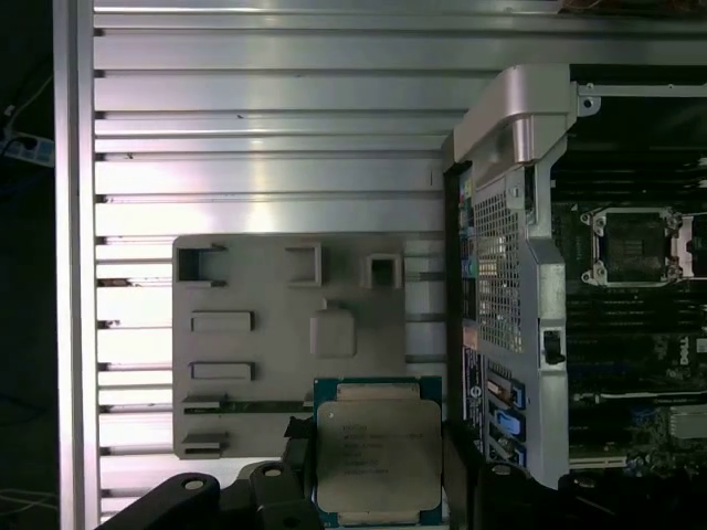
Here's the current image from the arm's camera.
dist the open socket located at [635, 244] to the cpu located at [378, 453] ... 38.3 centimeters
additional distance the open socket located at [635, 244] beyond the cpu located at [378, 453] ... 26.8 centimeters
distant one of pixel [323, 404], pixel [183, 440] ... pixel [183, 440]
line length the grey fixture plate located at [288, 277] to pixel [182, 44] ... 24.5 centimeters
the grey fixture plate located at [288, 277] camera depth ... 41.0 centimeters
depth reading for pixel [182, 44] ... 41.3 centimeters
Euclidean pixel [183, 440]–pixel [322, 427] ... 31.4 centimeters
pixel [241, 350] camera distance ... 40.7 centimeters
